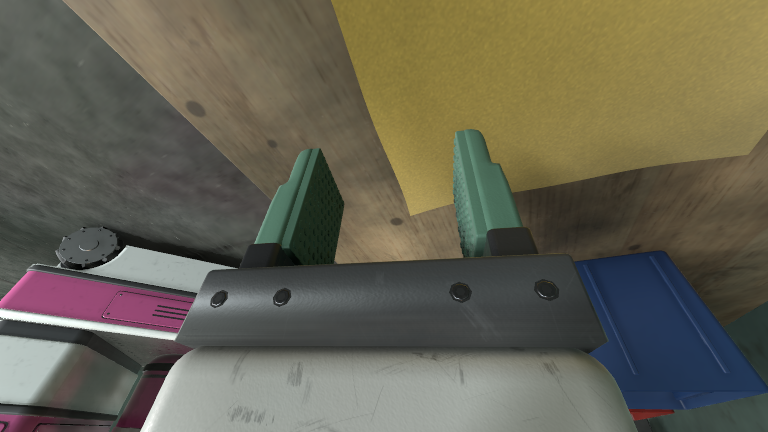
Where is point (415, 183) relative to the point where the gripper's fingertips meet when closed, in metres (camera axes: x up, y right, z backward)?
(0.006, 0.022, -0.093)

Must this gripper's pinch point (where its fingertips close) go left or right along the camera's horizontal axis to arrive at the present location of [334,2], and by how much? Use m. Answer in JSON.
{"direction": "left", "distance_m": 0.028}

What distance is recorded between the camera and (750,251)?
0.918 ft

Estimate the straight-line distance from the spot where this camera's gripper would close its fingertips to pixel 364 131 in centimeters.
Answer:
7.2

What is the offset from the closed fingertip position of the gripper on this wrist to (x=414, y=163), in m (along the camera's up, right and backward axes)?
(0.019, 0.019, -0.077)

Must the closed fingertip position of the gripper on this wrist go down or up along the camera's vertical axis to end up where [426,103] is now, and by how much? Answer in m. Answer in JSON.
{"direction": "up", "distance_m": 0.049}

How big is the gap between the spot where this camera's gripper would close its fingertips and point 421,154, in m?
0.08

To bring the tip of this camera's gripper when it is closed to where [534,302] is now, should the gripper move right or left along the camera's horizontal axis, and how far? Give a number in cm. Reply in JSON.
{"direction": "right", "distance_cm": 2.8}

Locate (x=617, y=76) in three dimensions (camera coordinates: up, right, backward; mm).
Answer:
(78, 130, -153)

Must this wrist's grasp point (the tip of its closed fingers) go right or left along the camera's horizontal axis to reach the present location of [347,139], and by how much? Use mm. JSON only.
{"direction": "left", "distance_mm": 30}

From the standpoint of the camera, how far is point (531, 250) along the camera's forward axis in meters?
0.07

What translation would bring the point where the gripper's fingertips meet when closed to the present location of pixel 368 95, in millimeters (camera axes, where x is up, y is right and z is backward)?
(53, -13, -37)

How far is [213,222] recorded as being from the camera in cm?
70.4

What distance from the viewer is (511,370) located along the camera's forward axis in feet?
0.16

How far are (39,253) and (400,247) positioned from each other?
125.9 cm

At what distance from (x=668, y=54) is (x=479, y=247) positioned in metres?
0.16

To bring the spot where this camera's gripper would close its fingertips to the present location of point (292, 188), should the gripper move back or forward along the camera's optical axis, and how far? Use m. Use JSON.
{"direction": "back", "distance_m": 0.025}

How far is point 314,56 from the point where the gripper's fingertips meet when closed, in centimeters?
8.3

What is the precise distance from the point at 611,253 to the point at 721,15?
228 millimetres

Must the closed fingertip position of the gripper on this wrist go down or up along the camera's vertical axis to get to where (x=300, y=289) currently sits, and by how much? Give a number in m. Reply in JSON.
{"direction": "down", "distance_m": 0.039}
